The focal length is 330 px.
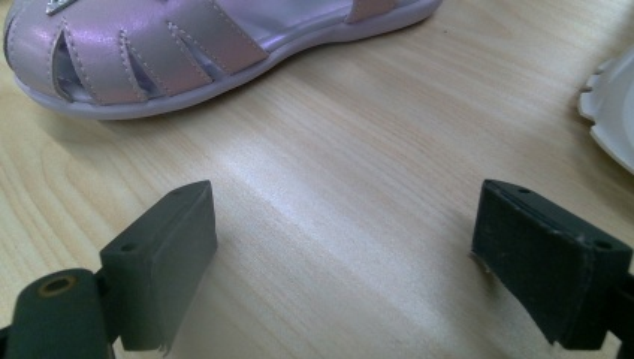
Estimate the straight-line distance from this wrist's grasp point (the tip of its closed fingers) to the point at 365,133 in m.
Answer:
0.027

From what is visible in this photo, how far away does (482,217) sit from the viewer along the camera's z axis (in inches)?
3.31

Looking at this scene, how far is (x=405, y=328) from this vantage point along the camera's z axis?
0.090 meters

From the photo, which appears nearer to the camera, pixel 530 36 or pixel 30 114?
pixel 30 114

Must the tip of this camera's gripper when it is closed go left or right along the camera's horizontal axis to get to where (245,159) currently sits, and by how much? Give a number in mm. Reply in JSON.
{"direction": "left", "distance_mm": 34}

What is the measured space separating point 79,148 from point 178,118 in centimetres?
3.6

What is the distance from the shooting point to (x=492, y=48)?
0.144 metres

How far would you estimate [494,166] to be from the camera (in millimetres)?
115

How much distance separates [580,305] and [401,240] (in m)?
0.049

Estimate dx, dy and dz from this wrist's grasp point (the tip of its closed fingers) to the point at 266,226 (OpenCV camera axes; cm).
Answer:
(-2.5, 0.9, -0.8)

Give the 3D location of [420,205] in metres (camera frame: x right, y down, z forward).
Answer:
(0.035, 0.009, 0.108)

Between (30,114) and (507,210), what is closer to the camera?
(507,210)

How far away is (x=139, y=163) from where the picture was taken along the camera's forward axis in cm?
11.6

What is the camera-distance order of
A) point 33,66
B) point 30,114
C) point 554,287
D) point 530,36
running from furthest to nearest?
point 530,36
point 30,114
point 33,66
point 554,287

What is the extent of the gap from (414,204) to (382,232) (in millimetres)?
15

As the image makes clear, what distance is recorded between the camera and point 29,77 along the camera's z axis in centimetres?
10.3

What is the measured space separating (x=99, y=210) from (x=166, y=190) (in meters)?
0.022

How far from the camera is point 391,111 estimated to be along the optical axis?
0.127m

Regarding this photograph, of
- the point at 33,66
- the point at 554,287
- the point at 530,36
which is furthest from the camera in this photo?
the point at 530,36

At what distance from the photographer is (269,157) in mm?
117

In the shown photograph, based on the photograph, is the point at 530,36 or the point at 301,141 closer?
the point at 301,141

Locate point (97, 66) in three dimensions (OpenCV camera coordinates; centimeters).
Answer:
(-6.9, -3.6, 10.2)

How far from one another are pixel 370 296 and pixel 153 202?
0.249ft

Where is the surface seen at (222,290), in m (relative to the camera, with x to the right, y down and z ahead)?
(-0.028, 0.033, 0.095)

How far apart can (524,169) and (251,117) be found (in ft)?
0.333

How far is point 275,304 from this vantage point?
0.093 meters

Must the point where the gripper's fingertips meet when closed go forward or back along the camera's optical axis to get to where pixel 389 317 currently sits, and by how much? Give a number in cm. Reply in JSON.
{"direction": "back", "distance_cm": 2.1}
